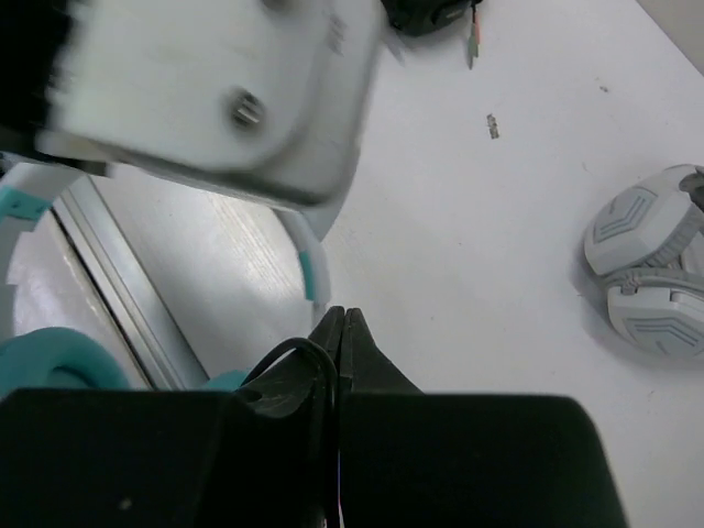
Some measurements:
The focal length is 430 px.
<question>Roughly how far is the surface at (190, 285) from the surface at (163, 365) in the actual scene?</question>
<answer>72 millimetres</answer>
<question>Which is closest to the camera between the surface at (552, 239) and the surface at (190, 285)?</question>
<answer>The surface at (190, 285)</answer>
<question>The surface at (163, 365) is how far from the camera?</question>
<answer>363 millimetres</answer>
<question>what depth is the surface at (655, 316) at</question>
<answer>357 millimetres</answer>
